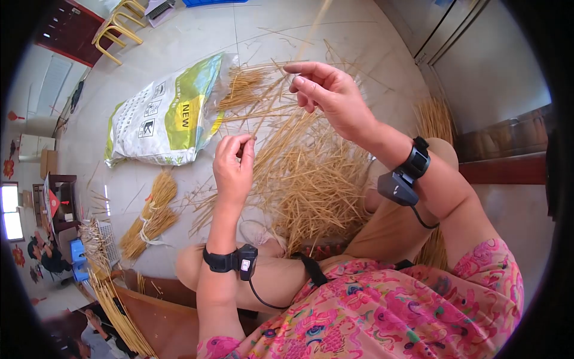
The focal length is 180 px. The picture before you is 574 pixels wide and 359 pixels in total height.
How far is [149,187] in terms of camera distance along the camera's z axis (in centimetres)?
89.9

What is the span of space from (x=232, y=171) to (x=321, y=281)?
0.289 meters

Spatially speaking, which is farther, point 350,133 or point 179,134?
point 179,134

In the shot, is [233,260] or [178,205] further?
[178,205]

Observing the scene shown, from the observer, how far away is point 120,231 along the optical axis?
37.58 inches

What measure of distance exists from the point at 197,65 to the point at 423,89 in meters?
1.081

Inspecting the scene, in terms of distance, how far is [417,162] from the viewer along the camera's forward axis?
0.658 ft

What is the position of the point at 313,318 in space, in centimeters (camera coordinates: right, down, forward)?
(5.0, 21.9, 21.5)

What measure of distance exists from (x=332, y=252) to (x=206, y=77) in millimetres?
841

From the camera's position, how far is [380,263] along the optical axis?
0.348 meters

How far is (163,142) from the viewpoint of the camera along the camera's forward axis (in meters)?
0.701

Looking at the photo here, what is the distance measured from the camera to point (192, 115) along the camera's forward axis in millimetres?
693

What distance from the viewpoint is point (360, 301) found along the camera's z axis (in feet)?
0.685

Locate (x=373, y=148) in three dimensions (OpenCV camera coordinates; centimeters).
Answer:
(12.7, -3.6, 22.7)

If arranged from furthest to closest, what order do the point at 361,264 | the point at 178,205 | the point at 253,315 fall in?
the point at 178,205
the point at 253,315
the point at 361,264

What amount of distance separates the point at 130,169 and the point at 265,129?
90.2 centimetres

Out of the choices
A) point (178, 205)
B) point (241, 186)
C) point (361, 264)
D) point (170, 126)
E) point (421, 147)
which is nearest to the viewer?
point (421, 147)

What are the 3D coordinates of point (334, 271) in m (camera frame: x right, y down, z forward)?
(0.122, 0.218, 0.361)

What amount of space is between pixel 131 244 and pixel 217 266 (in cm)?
94.7

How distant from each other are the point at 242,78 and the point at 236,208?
690 millimetres

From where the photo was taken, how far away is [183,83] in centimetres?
70.1

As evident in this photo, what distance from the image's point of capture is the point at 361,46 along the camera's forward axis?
683 mm
